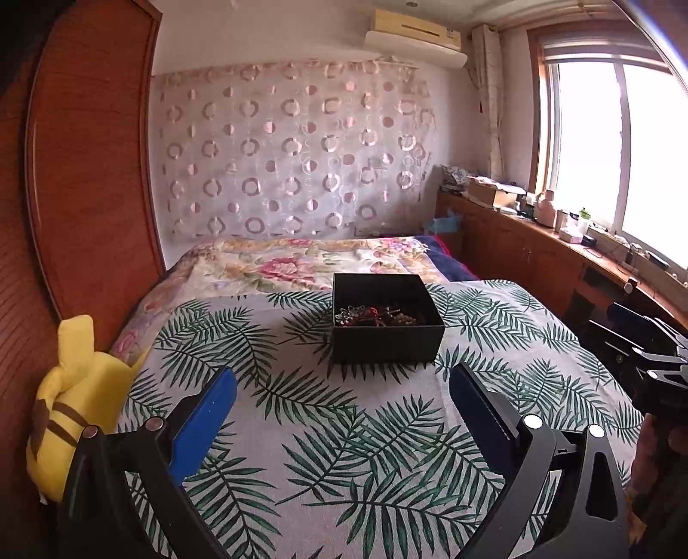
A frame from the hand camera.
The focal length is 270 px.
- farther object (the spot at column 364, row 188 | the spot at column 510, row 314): the spot at column 364, row 188
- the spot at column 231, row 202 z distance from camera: 1.92 meters
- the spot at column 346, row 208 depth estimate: 2.15 meters
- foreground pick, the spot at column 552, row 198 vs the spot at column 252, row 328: the spot at column 252, row 328
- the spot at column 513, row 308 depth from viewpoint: 0.41 meters
